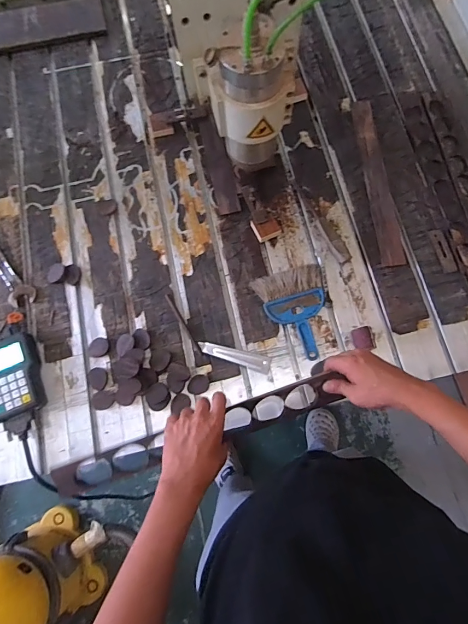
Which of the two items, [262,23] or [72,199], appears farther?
[72,199]

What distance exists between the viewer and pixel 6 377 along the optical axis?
722 mm

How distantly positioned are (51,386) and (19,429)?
3.55 inches

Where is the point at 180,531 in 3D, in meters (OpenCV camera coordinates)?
(-0.060, 0.251, 0.440)

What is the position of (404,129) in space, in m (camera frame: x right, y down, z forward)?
(0.404, -0.433, 0.842)

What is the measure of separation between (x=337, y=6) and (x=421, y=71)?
0.29 meters

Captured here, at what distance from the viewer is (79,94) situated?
904 mm

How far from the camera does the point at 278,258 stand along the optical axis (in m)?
0.79

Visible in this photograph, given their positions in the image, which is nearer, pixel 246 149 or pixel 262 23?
pixel 262 23

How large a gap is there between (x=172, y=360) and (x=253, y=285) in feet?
0.72

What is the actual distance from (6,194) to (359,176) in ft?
2.60

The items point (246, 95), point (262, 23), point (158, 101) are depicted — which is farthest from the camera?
point (158, 101)

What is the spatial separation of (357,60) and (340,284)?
0.59 m

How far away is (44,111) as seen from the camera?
0.90 m

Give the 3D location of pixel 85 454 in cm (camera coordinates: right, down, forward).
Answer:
(-27.5, 26.6, 72.0)

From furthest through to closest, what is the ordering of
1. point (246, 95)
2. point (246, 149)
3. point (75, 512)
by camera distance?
1. point (75, 512)
2. point (246, 149)
3. point (246, 95)

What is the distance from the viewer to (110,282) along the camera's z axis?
0.79 meters

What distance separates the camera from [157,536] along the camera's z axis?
426 mm

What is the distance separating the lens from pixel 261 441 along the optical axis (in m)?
1.40

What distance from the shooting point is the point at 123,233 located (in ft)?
2.69

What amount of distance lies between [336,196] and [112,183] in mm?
507

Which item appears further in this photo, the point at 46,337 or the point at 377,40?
the point at 377,40

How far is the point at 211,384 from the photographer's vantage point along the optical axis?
2.412 ft
